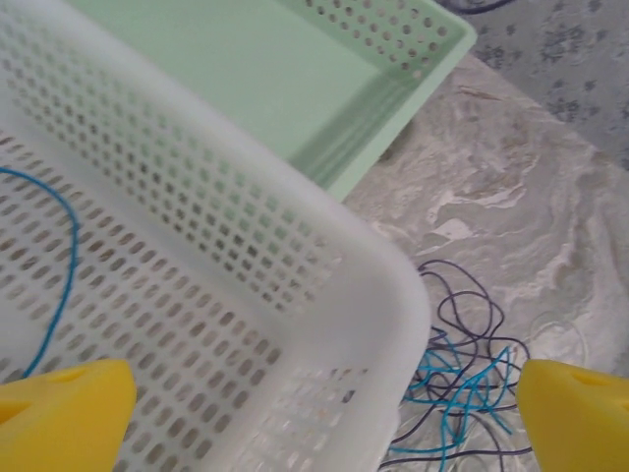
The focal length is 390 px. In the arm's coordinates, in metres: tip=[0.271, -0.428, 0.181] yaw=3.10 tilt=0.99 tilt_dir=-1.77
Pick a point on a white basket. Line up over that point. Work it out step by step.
White basket: at (324, 296)
Where the gripper would land: (267, 422)
Offset right in the image ≈ 0.024 m
Offset up in the image ≈ 0.060 m
Image right, in the arm's axes = (cos(yaw), sin(yaw)) = (cos(3.10), sin(3.10)) = (-0.999, 0.042)
Image up, in the arm's axes = (-sin(yaw), cos(yaw)) = (-0.042, -0.999)
Move = offset right × image right + offset up × image up = 0.024 × (-0.999, 0.042) + 0.060 × (-0.042, -0.999) = (-0.026, -0.059) m
Target = tip + move = (0.271, -0.428) + (-0.026, -0.059) = (0.245, -0.487) m
Length of the move = √((-0.026)² + (-0.059)²) = 0.064 m
Lined up before moving (within 0.02 m)? 0.064 ≥ 0.02, so no
